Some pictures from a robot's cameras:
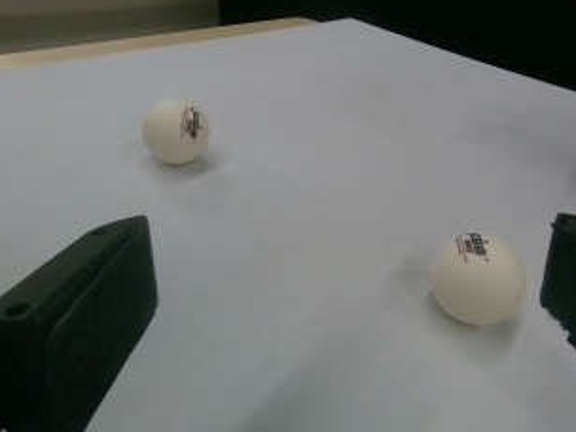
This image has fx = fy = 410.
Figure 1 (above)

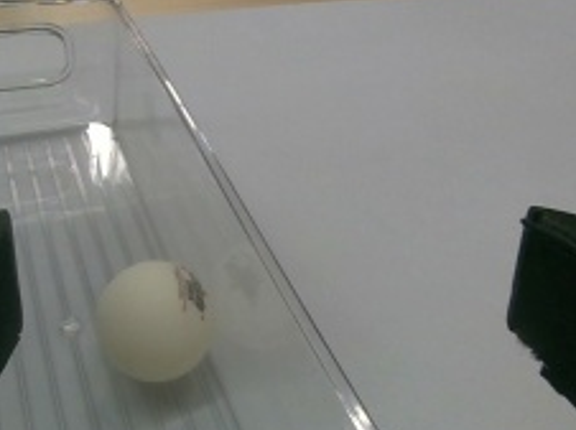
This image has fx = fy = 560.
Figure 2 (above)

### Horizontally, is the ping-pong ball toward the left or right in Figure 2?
Left

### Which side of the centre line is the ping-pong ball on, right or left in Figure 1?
Right

